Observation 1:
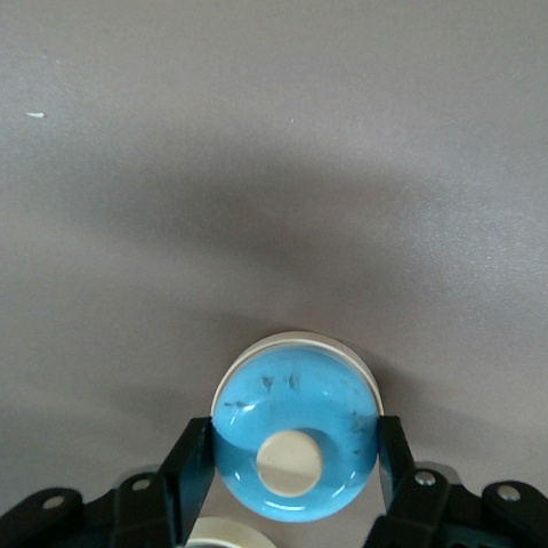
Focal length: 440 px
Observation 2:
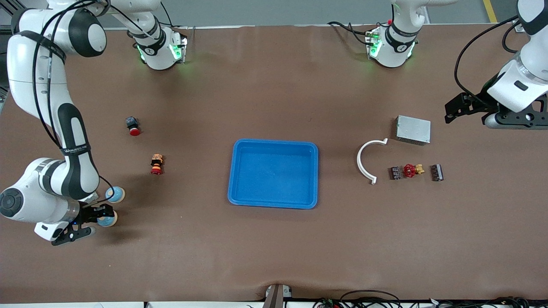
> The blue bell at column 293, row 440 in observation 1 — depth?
129 mm
